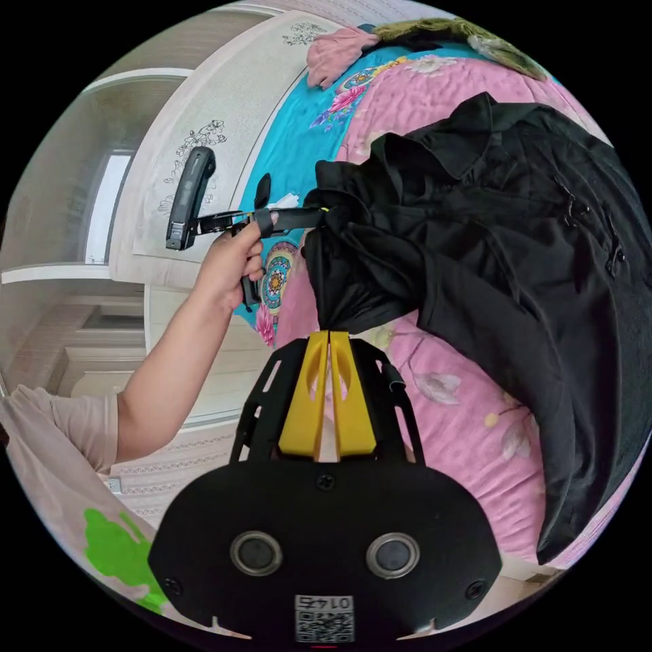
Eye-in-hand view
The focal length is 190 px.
Distance from camera: which is greater, the surface at (462, 446) or the surface at (300, 233)? -> the surface at (300, 233)
Distance from camera: which is greater, the surface at (268, 339) or the surface at (435, 185)? -> the surface at (268, 339)
Distance from camera: which is greater, the surface at (387, 423) or the surface at (286, 196)? -> the surface at (286, 196)
If you stretched a string from the surface at (435, 185) straight to the surface at (387, 423), how long would it be? Roughly is fine. -> ~27 cm
Length of the straight line joining the surface at (300, 233) and the surface at (462, 446)? Roughly is fine. -> ~47 cm
Are the camera and the surface at (214, 180) separated by more than 130 cm? -> no
